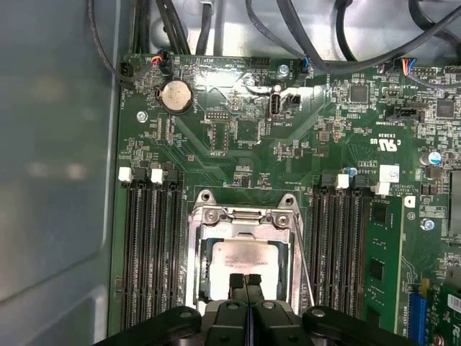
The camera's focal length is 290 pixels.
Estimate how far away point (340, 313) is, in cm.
10.6
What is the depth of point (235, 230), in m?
0.185
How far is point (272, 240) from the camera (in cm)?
18.4
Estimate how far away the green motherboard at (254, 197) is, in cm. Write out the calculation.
Physical size: about 22.5 cm
Endpoints: (115, 193), (450, 204)
Apparent size = sqrt((450 - 115)^2 + (204 - 193)^2) = 335 px
Distance from the camera = focal length * physical size / apparent size = 290 * 22.5 / 335 = 19.5 cm
